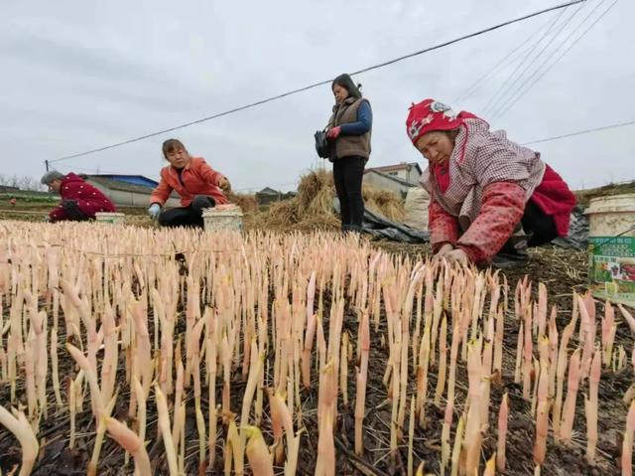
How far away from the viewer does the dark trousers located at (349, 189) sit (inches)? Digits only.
176.2
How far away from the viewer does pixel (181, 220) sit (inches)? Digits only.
228.5
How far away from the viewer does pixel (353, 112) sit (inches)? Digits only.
175.4
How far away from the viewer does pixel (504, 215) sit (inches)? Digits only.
101.9
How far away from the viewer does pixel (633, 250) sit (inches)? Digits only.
91.4
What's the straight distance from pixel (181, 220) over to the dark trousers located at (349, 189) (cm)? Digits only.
254.2
